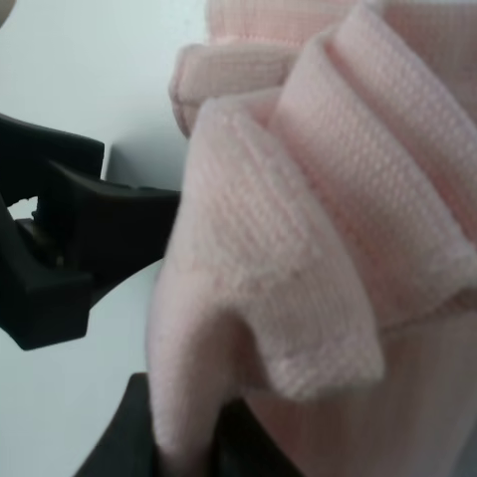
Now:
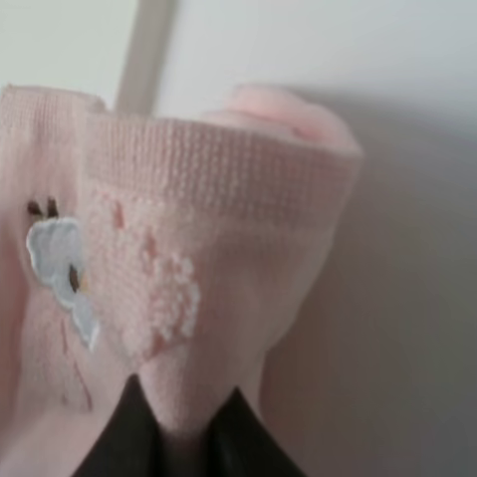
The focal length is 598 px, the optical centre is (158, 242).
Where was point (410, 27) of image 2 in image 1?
out of view
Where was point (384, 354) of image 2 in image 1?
out of view
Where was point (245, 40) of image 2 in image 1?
out of view
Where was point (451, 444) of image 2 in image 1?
out of view
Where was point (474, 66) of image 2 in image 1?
out of view
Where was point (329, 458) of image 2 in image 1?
out of view
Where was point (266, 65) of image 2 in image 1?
out of view
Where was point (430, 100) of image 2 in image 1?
out of view
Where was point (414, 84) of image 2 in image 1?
out of view
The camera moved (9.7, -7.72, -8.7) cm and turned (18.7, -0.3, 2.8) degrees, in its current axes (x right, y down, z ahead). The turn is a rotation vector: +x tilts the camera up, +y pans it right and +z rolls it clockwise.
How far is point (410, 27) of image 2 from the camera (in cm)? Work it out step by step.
Same point in image 1: out of view, so can't triangulate
Estimated depth ≈ 14.7 cm
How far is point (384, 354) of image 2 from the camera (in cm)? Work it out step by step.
Same point in image 1: out of view, so can't triangulate
Estimated depth ≈ 14.7 cm
